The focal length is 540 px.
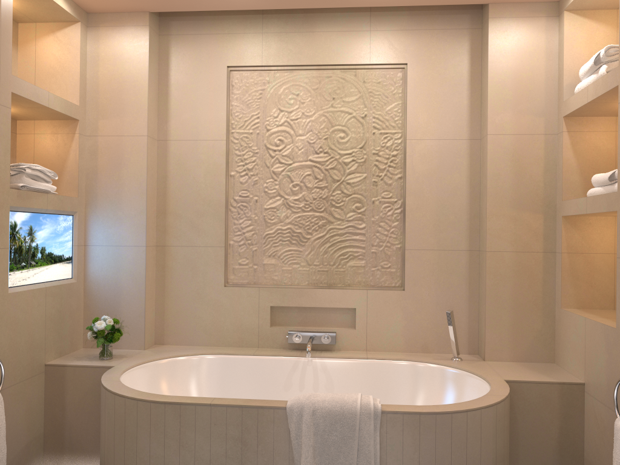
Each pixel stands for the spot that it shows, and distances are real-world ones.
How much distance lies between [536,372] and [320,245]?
134cm

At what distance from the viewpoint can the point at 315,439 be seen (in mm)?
2061

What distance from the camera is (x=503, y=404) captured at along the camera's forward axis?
2.26 m

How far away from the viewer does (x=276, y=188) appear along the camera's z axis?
3.22m

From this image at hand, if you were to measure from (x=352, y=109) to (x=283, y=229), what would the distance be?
82cm

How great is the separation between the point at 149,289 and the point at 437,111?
198 cm

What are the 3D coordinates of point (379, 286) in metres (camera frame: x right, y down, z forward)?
(0.41, 0.32, 3.16)

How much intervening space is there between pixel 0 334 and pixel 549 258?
2750 mm

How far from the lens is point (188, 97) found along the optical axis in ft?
10.6

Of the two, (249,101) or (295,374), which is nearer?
(295,374)

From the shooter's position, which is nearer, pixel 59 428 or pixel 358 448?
pixel 358 448

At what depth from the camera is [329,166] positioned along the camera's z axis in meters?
3.19

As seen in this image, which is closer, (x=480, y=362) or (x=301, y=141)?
(x=480, y=362)

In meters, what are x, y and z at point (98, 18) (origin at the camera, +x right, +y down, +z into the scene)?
(-1.23, -1.25, 3.14)

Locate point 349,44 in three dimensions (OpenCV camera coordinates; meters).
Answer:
(0.23, -1.11, 3.16)

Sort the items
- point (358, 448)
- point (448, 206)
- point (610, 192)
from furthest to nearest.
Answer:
point (448, 206)
point (610, 192)
point (358, 448)

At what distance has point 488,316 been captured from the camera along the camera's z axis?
2936 millimetres

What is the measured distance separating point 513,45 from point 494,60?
0.13m

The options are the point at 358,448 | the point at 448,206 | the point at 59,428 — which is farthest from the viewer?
the point at 448,206

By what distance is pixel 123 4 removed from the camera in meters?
3.02

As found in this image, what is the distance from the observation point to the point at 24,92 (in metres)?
2.56

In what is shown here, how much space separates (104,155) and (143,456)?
1.74m

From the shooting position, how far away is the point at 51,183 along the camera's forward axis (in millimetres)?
2854
